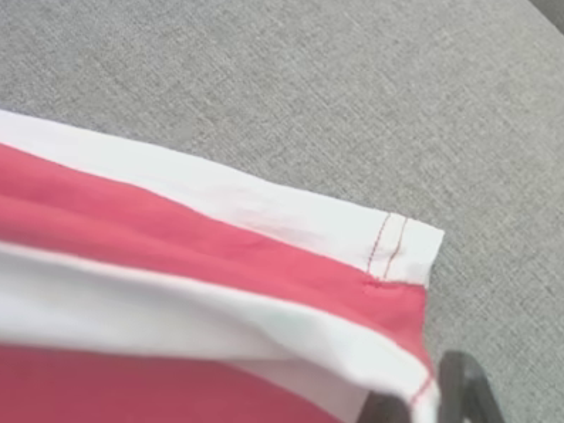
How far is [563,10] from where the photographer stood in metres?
0.390

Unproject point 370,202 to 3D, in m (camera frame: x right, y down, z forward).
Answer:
(0.028, -0.003, 0.225)

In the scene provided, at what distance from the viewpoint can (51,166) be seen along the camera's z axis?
198mm

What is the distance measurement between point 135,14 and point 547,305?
163 millimetres

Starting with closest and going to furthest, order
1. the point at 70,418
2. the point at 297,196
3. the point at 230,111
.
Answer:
the point at 70,418 < the point at 297,196 < the point at 230,111

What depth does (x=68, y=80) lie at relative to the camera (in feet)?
0.763

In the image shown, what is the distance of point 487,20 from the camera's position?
281mm

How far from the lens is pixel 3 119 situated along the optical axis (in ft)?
0.704

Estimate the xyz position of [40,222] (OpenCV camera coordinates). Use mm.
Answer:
(-55, 3, 178)

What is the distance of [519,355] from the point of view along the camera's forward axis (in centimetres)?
20.3

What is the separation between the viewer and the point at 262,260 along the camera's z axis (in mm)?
186

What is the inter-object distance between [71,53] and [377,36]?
0.336 feet

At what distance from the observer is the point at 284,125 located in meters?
0.236

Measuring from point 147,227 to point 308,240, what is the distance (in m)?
0.042

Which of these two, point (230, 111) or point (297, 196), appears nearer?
point (297, 196)

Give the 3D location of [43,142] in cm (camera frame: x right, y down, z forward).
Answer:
(-6.3, -1.7, 20.9)

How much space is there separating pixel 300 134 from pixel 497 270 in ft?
0.253

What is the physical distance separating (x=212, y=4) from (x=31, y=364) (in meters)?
0.137

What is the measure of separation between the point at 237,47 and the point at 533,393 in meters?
0.149

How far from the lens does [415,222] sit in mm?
223

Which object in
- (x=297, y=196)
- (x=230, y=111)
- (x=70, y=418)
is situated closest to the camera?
(x=70, y=418)

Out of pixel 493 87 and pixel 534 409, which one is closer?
pixel 534 409
